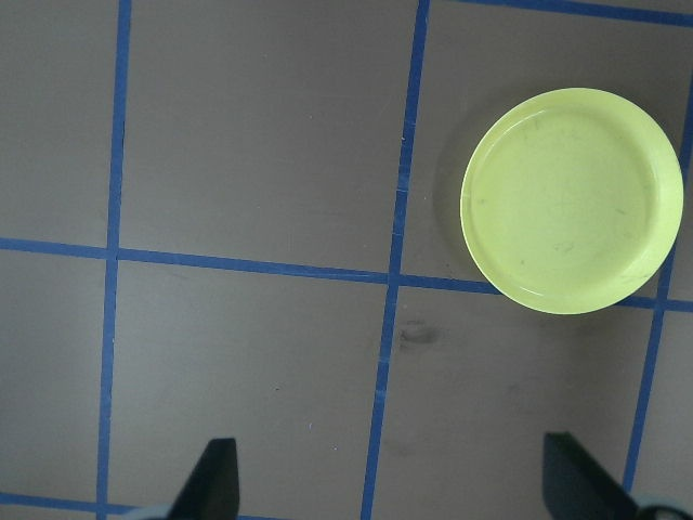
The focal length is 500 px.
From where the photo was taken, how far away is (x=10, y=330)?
0.439 meters

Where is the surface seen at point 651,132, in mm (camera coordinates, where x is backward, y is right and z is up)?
(-409, 246, 104)

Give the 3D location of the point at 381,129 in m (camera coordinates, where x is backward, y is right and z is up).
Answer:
(-0.420, 0.026, 0.109)

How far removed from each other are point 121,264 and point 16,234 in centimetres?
9.3

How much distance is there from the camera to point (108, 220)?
0.428 m

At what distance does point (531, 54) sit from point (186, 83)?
11.25 inches

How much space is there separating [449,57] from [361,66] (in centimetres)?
7.4

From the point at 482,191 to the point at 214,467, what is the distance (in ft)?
1.143

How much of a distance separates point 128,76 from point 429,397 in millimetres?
376

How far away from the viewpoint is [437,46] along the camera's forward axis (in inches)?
16.22

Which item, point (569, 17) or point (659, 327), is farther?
point (659, 327)

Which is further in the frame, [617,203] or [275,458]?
[275,458]

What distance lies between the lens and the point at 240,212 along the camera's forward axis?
0.428 meters

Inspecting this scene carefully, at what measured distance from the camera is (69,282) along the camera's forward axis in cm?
43.4

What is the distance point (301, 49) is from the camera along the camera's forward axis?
1.350ft

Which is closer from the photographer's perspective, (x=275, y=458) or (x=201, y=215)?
(x=201, y=215)

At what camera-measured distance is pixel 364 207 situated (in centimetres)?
42.8

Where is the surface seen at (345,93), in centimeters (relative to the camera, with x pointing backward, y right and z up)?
(-41.6, -0.4, 13.8)

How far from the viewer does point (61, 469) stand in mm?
456

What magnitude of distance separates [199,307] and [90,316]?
0.316ft

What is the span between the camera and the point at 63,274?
1.421 feet
